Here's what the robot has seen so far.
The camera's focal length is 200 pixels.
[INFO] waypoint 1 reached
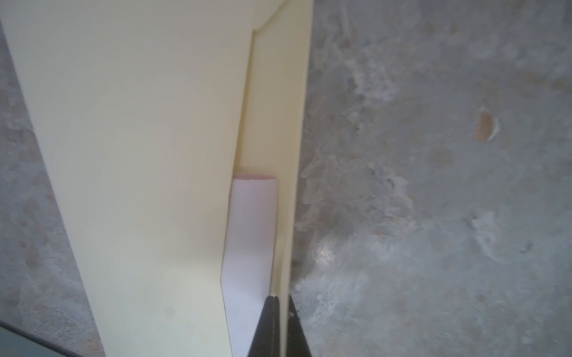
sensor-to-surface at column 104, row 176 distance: 9.3 cm.
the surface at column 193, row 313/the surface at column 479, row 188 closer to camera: The surface at column 479, row 188.
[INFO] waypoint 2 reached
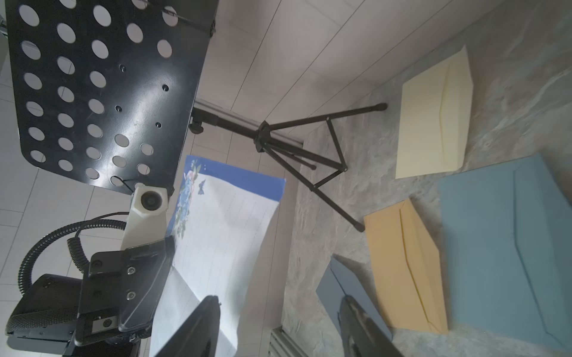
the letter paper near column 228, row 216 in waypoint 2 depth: 12.3 cm.
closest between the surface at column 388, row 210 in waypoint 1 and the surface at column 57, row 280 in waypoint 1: The surface at column 388, row 210 in waypoint 1.
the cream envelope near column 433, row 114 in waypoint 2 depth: 40.2 cm.
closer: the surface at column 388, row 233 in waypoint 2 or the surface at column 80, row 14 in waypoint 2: The surface at column 80, row 14 in waypoint 2.
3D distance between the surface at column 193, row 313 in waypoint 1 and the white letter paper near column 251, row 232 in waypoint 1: 6.3 cm.
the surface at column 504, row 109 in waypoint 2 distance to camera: 31.1 cm.
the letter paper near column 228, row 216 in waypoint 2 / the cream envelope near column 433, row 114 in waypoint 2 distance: 47.0 cm.
